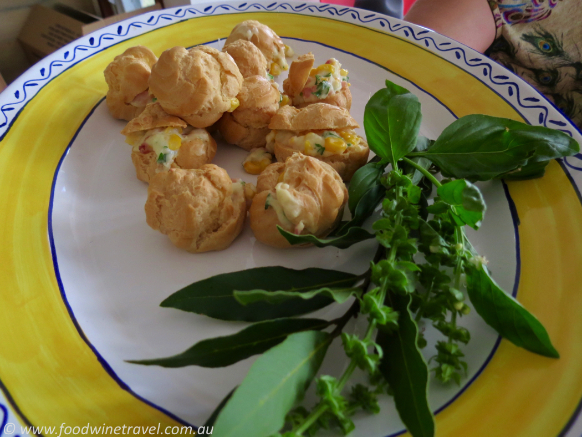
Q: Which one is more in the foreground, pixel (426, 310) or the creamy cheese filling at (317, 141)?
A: pixel (426, 310)
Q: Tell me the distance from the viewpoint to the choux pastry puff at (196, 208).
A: 22.9 centimeters
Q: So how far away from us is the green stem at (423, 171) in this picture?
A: 22.7 centimeters
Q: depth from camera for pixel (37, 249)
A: 23.1 centimeters
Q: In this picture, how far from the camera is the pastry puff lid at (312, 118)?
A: 25.4 centimeters
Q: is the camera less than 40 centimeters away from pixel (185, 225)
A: yes
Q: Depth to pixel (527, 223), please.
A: 23.3 centimeters
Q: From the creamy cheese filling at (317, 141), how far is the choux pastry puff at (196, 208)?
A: 6.9 centimeters
